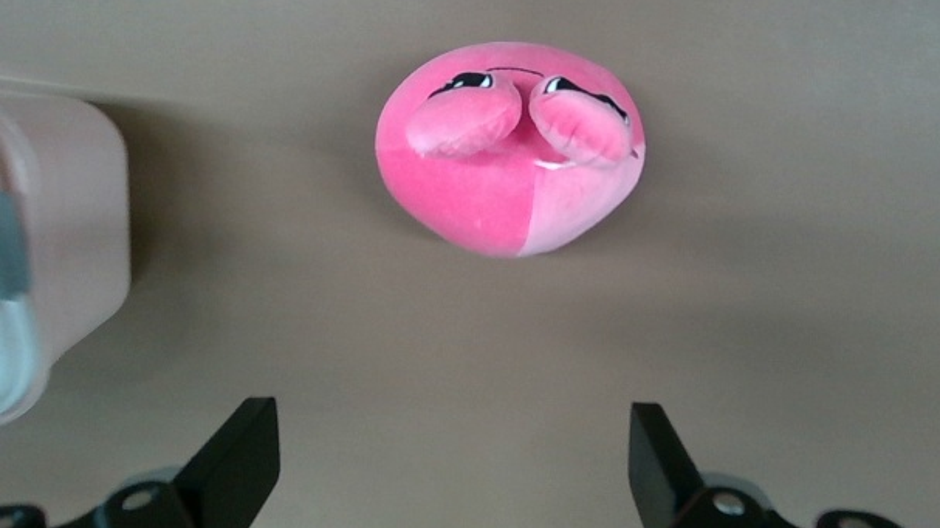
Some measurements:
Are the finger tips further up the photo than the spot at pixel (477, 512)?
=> Yes.
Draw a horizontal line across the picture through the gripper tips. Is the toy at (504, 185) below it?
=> No.
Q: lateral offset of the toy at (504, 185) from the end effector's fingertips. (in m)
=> Relative to the jaws, the side-to-side position of the toy at (504, 185) is 0.015 m to the right.
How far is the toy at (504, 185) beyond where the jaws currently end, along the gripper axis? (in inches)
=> The forward offset of the toy at (504, 185) from the gripper's fingertips along the gripper's pointing direction is 7.7 in.
